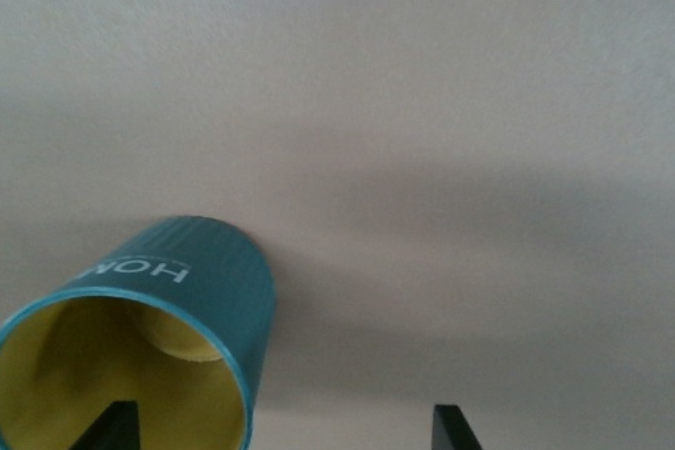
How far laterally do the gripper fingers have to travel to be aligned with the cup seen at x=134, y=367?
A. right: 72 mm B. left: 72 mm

B. left: 72 mm

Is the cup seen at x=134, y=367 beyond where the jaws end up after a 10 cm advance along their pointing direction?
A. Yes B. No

B. No

